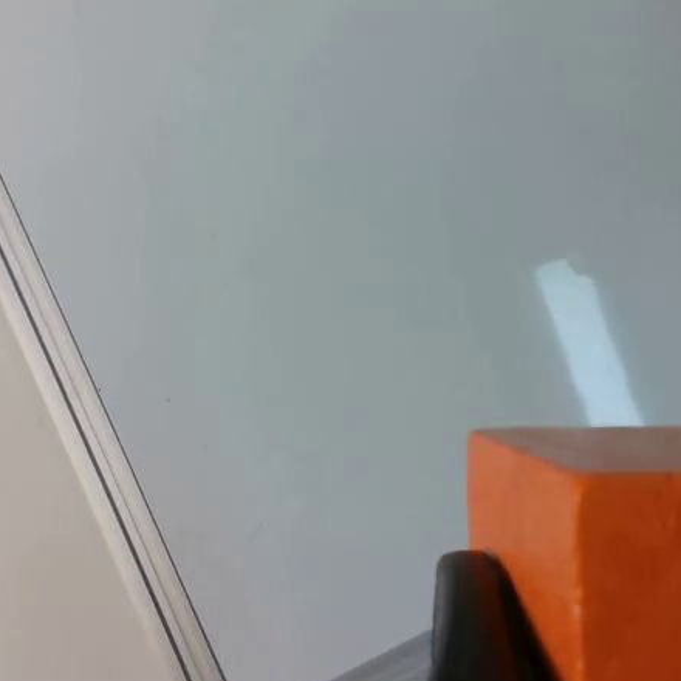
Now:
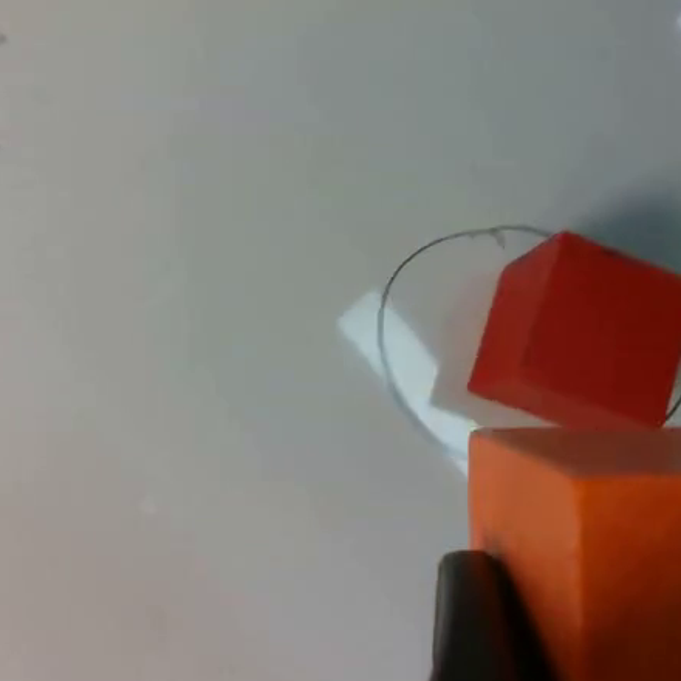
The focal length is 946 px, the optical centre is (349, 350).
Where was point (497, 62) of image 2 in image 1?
out of view
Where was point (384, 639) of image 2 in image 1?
[663, 262]
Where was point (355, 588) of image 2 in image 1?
[650, 212]
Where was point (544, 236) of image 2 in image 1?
out of view
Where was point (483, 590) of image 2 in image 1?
on the gripper
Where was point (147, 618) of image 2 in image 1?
[471, 168]
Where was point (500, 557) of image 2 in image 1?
on the gripper
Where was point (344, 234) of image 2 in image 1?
out of view
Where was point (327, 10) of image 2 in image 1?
out of view
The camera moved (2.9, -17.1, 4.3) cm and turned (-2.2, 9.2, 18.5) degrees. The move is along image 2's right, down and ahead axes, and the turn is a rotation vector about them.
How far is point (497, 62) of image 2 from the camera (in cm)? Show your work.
Same point in image 1: out of view, so can't triangulate
Estimated depth ≈ 37.1 cm
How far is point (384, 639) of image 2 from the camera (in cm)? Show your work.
Same point in image 1: (663, 262)
Lens distortion: small
Corrected for the turn = (663, 262) rotated by (2.2, -9.2, -18.5) degrees = (458, 161)
Disparity in y = 161 - 639 = -478 px
Pixels from centre = 161 - 350 = -189 px
Depth = (focal length * move down - pixels from centre * move ahead) / disparity = (946 * (-17.1) - (-189) * 4.3) / (-478) = (-16176.6 - (-812.7)) / (-478) = -15363.9 / (-478) = 32.1 cm
